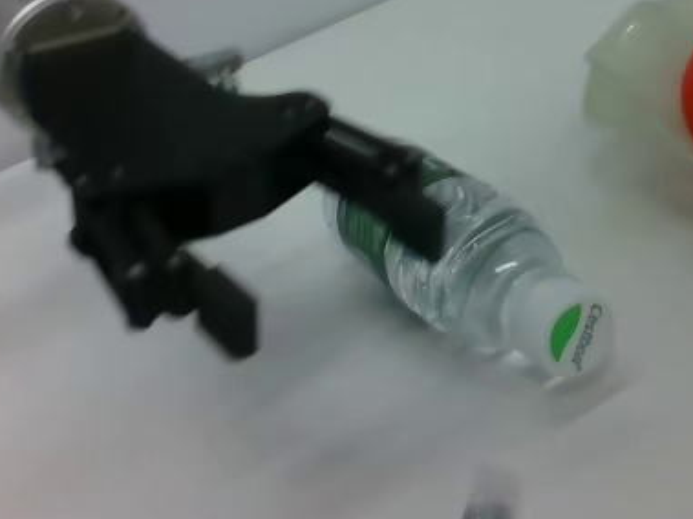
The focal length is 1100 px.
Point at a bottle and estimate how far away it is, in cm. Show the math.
Pixel: (459, 264)
Edge pixels: (433, 326), (522, 208)
Size in pixels = sqrt((522 - 433)**2 + (326 - 208)**2) = 148 px
True size ~ 5.8 cm
Distance = focal length * true size / size in pixels = 1100 * 5.8 / 148 = 43.1 cm
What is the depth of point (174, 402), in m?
0.473
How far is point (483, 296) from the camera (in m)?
0.403
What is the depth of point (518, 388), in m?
0.412
